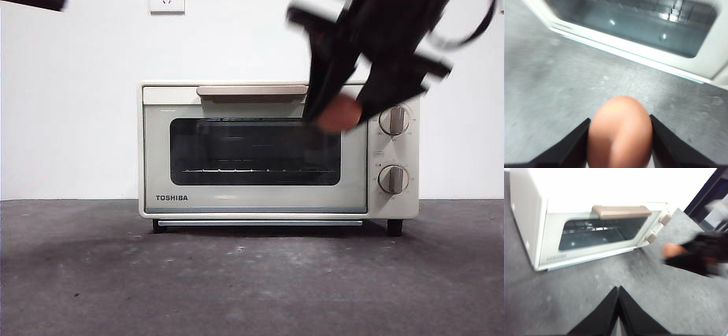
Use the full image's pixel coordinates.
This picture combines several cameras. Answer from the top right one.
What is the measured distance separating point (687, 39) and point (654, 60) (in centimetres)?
7.4

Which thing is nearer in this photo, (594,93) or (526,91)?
(594,93)

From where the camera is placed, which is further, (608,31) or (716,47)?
(608,31)

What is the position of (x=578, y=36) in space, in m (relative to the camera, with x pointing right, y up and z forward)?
(-0.074, 0.086, 0.291)

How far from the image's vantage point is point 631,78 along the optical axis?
11.13 inches

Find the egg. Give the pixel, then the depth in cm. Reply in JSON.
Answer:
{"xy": [620, 134], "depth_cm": 8.3}

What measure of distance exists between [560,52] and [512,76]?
109 millimetres

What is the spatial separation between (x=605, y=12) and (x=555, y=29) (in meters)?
0.10

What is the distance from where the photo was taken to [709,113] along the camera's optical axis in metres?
0.24

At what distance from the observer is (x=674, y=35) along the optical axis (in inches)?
10.74

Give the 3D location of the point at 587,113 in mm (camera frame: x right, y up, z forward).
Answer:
(-54, -52, 275)

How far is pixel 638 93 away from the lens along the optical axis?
271 mm

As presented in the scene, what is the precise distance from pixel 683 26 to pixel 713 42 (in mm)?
132

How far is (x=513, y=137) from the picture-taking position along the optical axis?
0.929 ft

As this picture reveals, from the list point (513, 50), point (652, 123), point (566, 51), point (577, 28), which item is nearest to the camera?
point (652, 123)

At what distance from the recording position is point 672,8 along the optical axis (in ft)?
0.93

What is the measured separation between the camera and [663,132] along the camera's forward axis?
3.62 inches

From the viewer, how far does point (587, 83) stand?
0.29m
